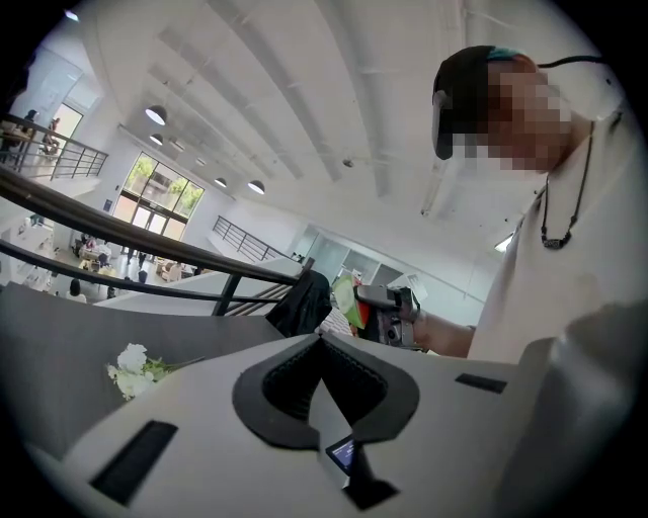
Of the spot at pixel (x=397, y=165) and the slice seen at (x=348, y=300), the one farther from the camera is the spot at pixel (x=397, y=165).
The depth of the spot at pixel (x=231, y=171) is 5.01 m.
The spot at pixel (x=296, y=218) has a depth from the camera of 4.53 m.
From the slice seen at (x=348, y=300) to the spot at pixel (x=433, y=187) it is 2.85 m.
